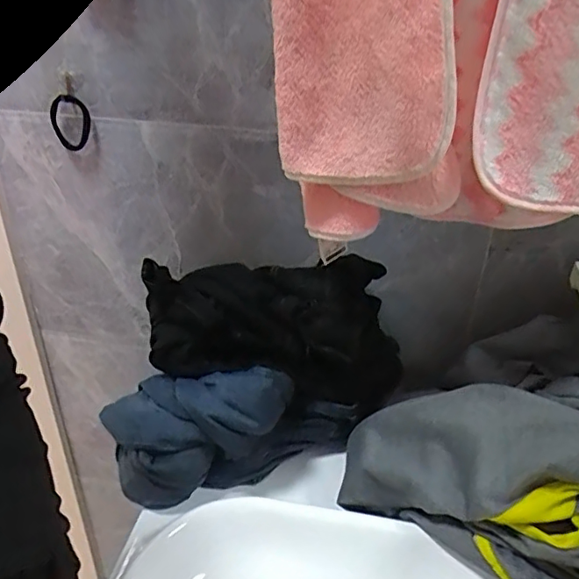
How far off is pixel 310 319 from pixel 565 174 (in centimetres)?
25.9

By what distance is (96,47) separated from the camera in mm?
535

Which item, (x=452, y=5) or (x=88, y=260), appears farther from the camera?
(x=88, y=260)

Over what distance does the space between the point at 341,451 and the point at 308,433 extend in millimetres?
43

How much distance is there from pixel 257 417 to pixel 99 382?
360 millimetres

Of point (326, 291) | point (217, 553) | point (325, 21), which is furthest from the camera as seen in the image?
point (326, 291)

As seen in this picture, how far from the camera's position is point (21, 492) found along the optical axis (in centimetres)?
34.0

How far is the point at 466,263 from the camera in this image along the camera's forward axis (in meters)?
0.611

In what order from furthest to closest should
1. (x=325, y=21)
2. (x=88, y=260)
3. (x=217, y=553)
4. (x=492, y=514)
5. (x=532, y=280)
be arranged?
1. (x=88, y=260)
2. (x=532, y=280)
3. (x=217, y=553)
4. (x=492, y=514)
5. (x=325, y=21)

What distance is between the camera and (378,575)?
47.5 centimetres

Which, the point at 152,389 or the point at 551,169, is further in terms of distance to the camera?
the point at 152,389

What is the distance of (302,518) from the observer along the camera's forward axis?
0.489 metres

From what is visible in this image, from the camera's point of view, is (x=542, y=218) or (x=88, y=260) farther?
(x=88, y=260)

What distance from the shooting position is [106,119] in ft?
1.869

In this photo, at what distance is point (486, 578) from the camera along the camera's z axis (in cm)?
45.0

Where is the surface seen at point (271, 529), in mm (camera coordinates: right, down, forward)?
(-16, 210, 484)

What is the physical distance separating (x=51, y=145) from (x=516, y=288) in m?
0.530

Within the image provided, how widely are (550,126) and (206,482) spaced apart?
428mm

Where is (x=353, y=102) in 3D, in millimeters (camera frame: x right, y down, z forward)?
(41, -121, 356)

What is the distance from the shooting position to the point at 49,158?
1.989ft

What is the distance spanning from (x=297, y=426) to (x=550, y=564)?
0.254m

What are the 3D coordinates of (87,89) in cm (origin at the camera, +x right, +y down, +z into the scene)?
(-20.4, -20.2, 55.8)

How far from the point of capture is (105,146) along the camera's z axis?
1.929 ft
